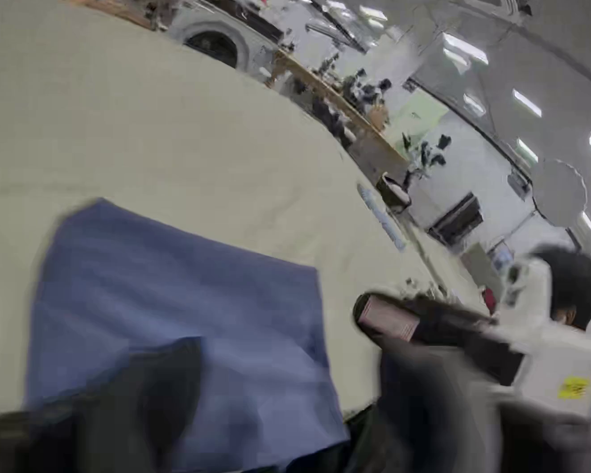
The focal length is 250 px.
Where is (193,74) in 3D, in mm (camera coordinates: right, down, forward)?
(-259, -414, 530)

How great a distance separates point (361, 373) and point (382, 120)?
2.673m

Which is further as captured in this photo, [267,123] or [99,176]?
[267,123]

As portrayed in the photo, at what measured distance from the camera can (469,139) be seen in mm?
5038

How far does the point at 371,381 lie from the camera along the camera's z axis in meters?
0.281

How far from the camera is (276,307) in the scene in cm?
25.3

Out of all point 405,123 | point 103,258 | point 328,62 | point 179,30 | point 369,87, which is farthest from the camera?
point 328,62

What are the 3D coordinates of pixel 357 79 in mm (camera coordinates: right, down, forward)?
(1357, -3335, 4661)

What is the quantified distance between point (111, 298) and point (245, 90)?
0.775 meters

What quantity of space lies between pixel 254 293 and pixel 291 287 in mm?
52

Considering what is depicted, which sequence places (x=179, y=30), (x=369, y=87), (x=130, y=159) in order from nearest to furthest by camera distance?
(x=130, y=159) → (x=179, y=30) → (x=369, y=87)

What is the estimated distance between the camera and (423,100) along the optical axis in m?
4.413

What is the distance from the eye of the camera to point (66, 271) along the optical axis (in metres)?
0.128

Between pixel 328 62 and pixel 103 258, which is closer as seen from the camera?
pixel 103 258

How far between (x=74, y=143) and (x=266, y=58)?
1396mm

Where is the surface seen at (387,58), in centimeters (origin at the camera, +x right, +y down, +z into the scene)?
(239.2, -447.7, 512.8)

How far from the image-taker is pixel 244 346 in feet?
0.653

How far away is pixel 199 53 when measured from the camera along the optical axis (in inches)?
29.26

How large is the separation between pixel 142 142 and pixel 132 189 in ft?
0.291

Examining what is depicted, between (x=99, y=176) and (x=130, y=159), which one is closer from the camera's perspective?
(x=99, y=176)

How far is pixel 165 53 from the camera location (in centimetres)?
51.6

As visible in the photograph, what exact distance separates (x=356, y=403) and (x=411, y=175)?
13.877 feet

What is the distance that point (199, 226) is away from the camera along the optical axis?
0.251 m
